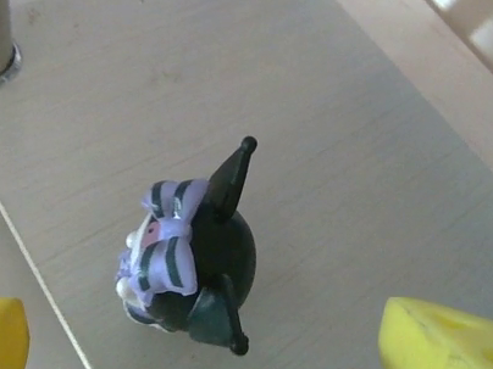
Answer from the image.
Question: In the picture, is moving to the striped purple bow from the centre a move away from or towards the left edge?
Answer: towards

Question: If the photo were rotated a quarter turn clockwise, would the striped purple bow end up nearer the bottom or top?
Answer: top

